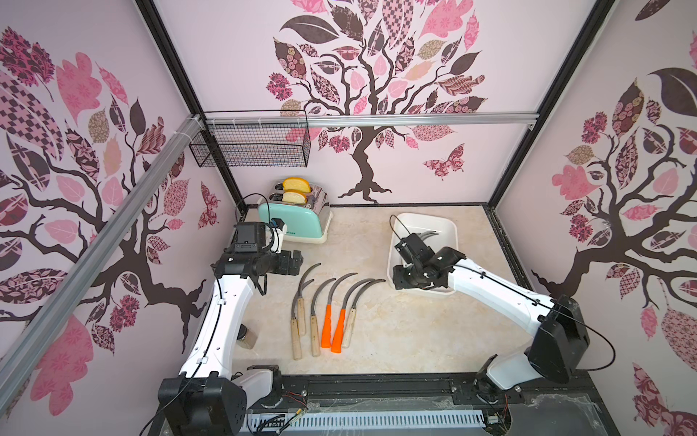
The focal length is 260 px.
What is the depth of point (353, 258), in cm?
106.0
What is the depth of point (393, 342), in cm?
85.4
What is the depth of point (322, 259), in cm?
106.9
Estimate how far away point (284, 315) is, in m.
0.909
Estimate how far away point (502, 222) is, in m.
1.232
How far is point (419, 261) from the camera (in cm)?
62.7
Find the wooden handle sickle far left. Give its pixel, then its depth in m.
(297, 344), 0.831 m
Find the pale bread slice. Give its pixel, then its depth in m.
(293, 196), 0.997 m
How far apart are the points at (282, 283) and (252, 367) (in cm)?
35.1
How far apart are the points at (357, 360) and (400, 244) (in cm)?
41.2
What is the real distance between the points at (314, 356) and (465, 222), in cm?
83.7
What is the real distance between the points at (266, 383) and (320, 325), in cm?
27.9
